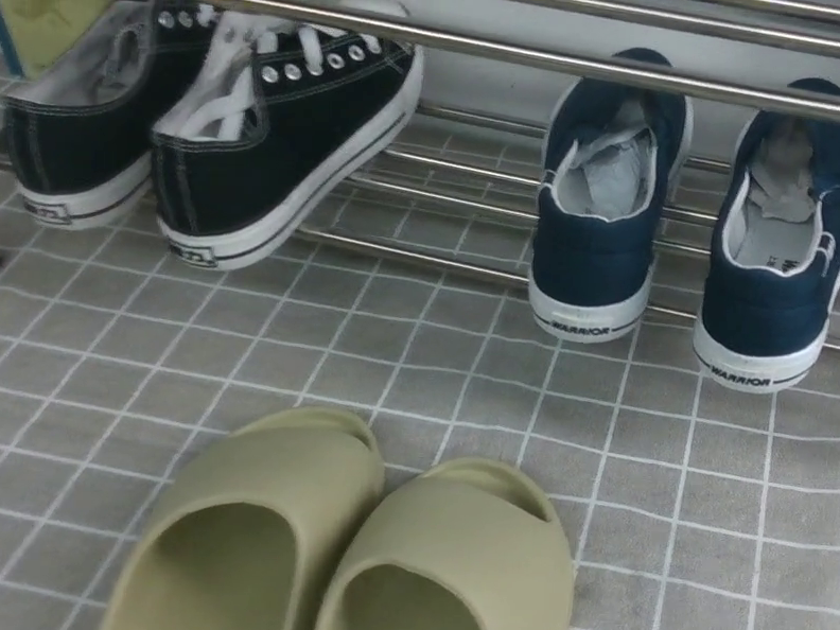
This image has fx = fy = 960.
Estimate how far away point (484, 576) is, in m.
0.43
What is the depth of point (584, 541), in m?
0.54
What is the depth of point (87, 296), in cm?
66.4
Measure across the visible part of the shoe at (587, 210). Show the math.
Real span ≈ 6.5 cm
Opposite edges: (538, 201), (658, 224)
Apparent span = sqrt((658 - 538)^2 + (224 - 201)^2) = 122 px
